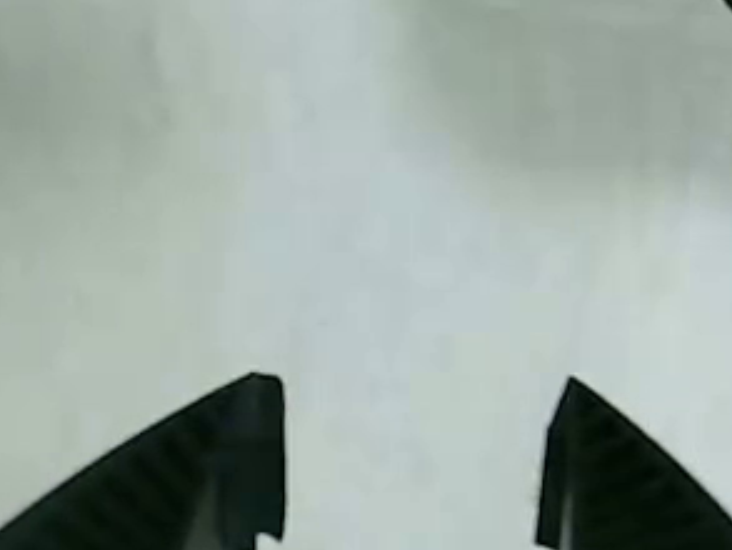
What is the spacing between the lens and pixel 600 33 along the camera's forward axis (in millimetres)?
205

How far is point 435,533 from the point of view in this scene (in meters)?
0.21

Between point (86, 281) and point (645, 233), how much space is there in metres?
0.10

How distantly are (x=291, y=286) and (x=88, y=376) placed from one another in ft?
0.13

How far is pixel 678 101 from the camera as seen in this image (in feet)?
0.68

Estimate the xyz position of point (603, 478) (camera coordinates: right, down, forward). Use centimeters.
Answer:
(2.4, 2.1, 11.6)

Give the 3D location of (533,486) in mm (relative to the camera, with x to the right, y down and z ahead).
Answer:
(31, 39, 210)

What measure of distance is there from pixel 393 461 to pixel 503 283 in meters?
0.04

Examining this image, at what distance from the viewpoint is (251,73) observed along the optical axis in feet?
0.65

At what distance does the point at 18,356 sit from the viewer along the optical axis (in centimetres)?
19.8

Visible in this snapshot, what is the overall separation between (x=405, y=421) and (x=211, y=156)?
60 millimetres

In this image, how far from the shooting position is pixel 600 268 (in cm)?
20.8

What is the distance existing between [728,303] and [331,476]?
0.08 meters

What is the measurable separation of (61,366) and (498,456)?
81mm

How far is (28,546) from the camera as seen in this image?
104 millimetres

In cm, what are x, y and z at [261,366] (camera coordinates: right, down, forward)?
(-1.9, 1.6, 20.3)

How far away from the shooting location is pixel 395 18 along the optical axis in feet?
0.66

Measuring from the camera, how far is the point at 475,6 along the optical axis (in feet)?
0.66
